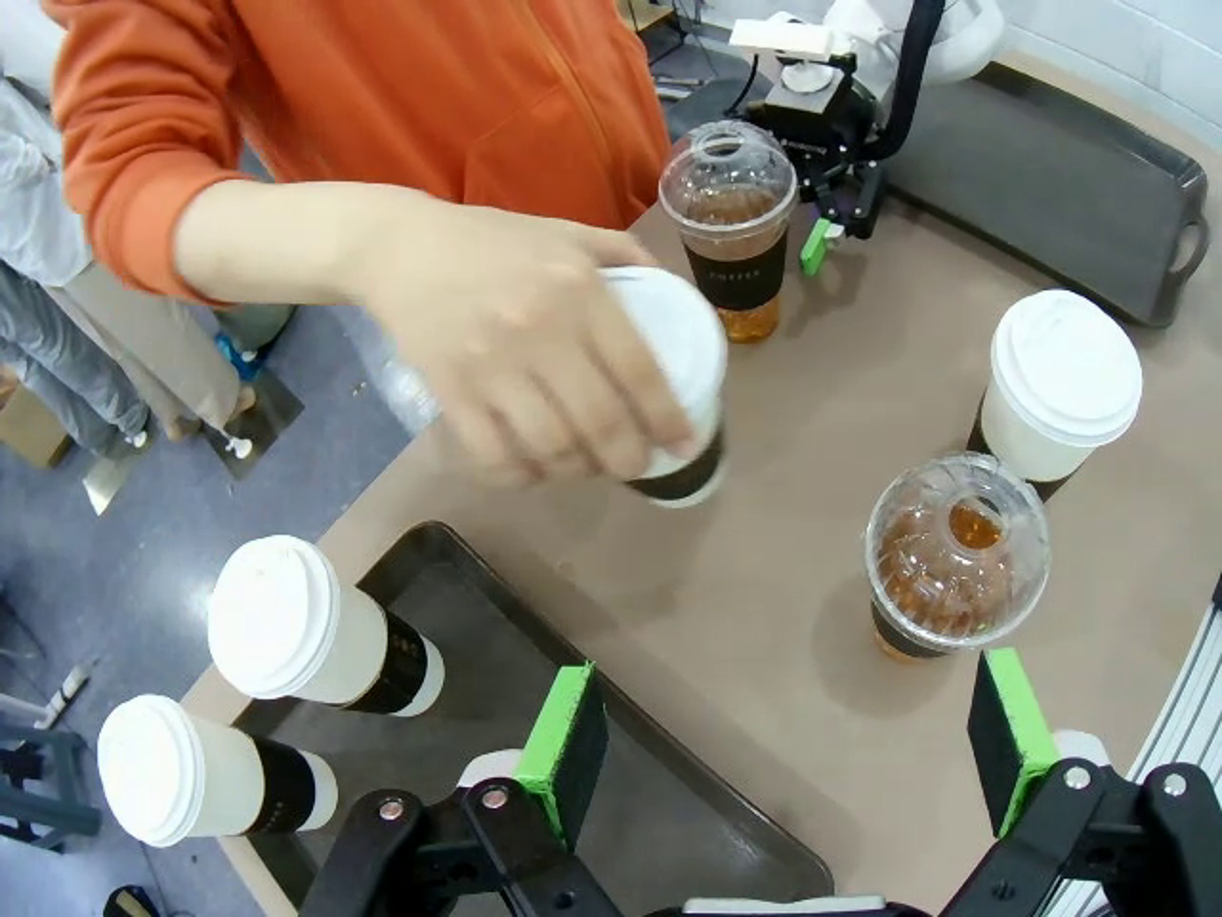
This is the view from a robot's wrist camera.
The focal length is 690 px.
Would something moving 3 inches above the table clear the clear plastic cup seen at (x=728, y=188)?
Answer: No.
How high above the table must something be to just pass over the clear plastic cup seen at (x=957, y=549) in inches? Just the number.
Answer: 6.5
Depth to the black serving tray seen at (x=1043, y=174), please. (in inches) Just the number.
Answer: 21.6
